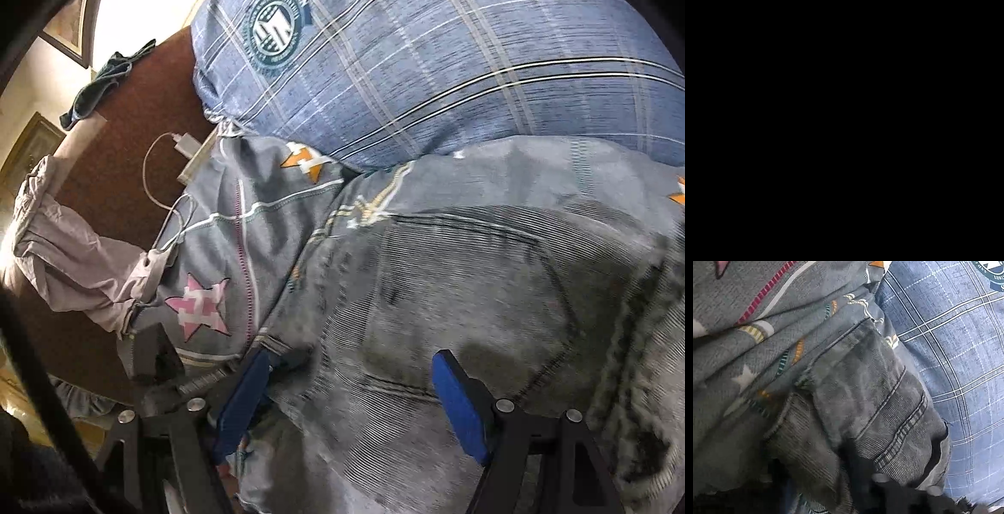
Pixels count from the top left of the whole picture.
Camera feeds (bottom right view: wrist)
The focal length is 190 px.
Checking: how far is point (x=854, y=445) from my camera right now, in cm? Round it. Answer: The camera is 11 cm from point (x=854, y=445).
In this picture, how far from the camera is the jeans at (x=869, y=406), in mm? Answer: Close to 136 mm.
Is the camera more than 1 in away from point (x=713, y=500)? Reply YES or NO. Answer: YES
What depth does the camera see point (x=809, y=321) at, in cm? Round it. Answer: About 13 cm from the camera.
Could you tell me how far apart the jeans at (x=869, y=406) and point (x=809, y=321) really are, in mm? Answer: Somewhere around 79 mm.
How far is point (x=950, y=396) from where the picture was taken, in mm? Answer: 367 mm from the camera.
